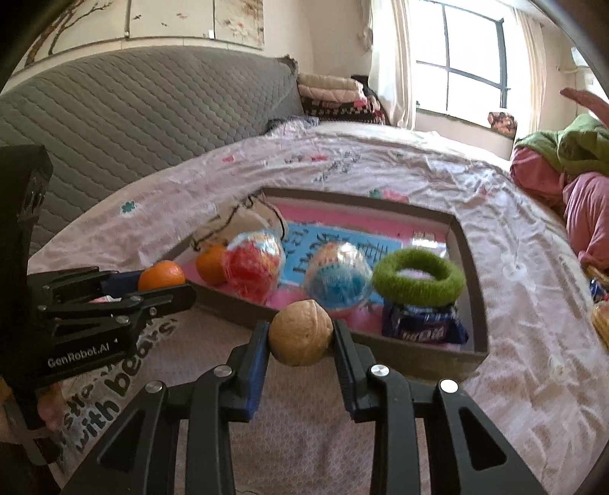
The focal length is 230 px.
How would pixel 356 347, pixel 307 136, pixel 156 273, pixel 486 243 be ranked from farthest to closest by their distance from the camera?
pixel 307 136, pixel 486 243, pixel 156 273, pixel 356 347

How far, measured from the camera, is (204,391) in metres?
0.062

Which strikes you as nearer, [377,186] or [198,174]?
[377,186]

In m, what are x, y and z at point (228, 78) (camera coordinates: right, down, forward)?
(-0.367, -0.935, 0.836)

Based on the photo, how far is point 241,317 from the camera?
0.178 metres

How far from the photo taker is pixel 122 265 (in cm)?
26.1

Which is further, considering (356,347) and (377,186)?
(377,186)

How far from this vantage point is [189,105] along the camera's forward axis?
700mm

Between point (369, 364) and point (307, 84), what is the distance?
200.7 cm

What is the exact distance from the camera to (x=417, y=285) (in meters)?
0.138

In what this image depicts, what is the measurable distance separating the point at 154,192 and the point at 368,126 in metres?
1.413

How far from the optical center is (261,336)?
97 millimetres

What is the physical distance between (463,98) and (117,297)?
148.07 inches

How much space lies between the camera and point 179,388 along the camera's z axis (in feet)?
0.218

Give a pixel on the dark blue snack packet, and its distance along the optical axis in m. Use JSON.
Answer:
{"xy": [422, 327], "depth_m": 0.144}

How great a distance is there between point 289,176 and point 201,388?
1.524ft

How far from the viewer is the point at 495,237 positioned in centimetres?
27.6

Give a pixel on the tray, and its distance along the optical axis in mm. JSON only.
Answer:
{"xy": [472, 266], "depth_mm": 183}

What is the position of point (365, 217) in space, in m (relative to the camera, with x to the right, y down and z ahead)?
(0.089, -0.069, 0.317)
